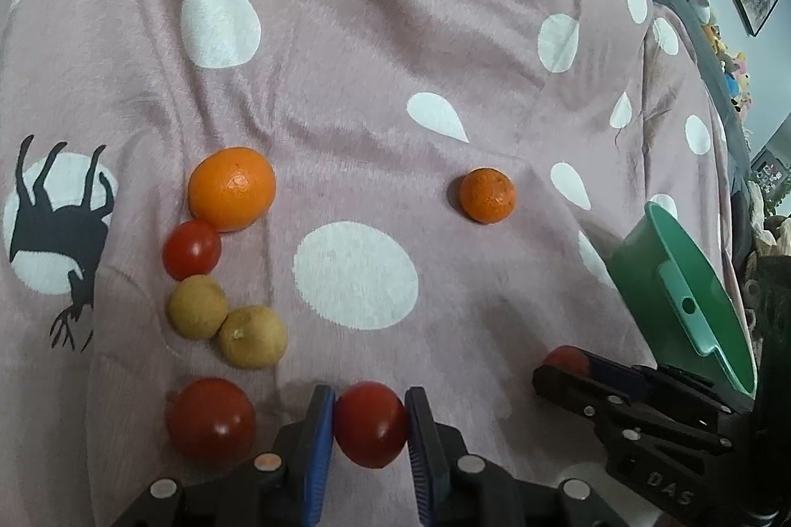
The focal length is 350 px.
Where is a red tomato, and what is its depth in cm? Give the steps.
Location: (371, 419)
Edges: (342, 450), (399, 398)
Size in the image = sqrt((399 - 342)^2 + (450 - 398)^2) = 77 px
Physical size ≈ 2.5 cm
Depth = focal length * physical size / size in the image = 350 * 2.5 / 77 = 11.4 cm
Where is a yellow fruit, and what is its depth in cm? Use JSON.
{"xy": [197, 303], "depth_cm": 11.9}
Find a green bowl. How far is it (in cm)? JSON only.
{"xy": [671, 290], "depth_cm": 16.0}
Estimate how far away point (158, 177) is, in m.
0.13
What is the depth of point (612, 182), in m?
0.37
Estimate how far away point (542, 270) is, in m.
0.22
